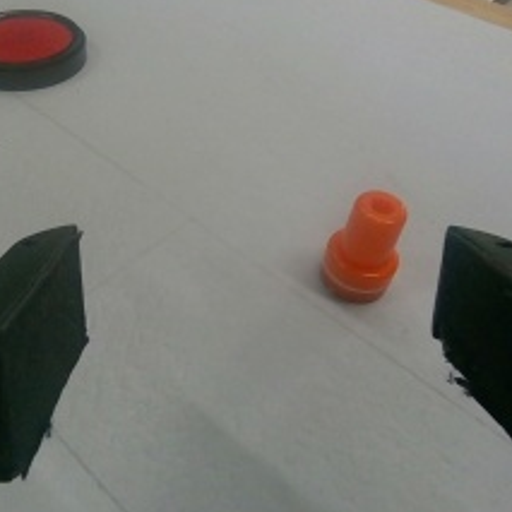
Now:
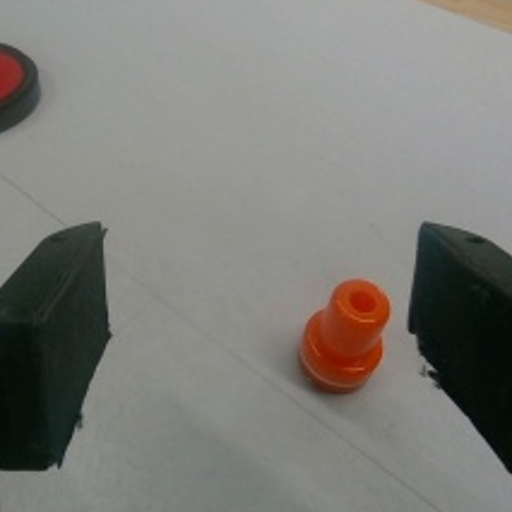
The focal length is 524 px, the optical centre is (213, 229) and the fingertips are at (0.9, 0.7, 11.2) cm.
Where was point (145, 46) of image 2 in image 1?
[183, 26]
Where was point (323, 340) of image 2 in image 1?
[344, 252]
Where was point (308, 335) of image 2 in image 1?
[330, 249]
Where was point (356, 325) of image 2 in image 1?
[377, 226]
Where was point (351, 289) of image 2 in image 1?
[372, 196]
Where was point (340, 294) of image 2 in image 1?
[361, 201]
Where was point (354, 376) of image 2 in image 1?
[374, 282]
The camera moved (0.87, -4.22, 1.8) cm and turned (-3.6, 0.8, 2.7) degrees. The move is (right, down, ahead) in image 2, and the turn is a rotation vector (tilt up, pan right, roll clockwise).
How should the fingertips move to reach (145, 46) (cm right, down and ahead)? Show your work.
Same point in image 1: (183, 26)
Lens distortion: small
Without the rotation = (183, 26) rotated by (3.6, -0.8, -2.7) degrees = (164, -11)
Shift in y = -11 - 46 = -57 px
Pixels from centre = -11 - 229 = -240 px
Depth = (focal length · move down - pixels from centre · move ahead) / shift = (524 · (-4.22) - (-240) · 1.8) / (-57) = (-2211.28 - (-432)) / (-57) = -1779.28 / (-57) = 31.2 cm
Right of the camera = (x - centre x) · depth / focal length = (145 - 213) · 31.2 / 524 = -4.0 cm
Down from the camera = (y - centre y) · depth / focal length = (46 - 229) · 31.2 / 524 = -10.9 cm
Offset = (right, down, depth) - fingertips = (-4.0, -10.9, 31.2) - (0.9, 0.7, 11.2) = (-4.9, -11.6, 20.0) cm
If I closed now, would that point be between the fingertips? no
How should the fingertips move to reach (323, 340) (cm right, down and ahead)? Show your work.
Same point in image 1: (344, 252)
Lens distortion: small
Without the rotation = (344, 252) rotated by (3.6, -0.8, -2.7) degrees = (336, 213)
Shift in y = 213 - 340 = -127 px
Pixels from centre = 213 - 229 = -16 px
Depth = (focal length · move down - pixels from centre · move ahead) / shift = (524 · (-4.22) - (-16) · 1.8) / (-127) = (-2211.28 - (-28.8)) / (-127) = -2182.48 / (-127) = 17.2 cm
Right of the camera = (x - centre x) · depth / focal length = (323 - 213) · 17.2 / 524 = 3.6 cm
Down from the camera = (y - centre y) · depth / focal length = (340 - 229) · 17.2 / 524 = 3.6 cm
Offset = (right, down, depth) - fingertips = (3.6, 3.6, 17.2) - (0.9, 0.7, 11.2) = (2.7, 2.9, 6.0) cm
If I closed now, would that point be between the fingertips? no
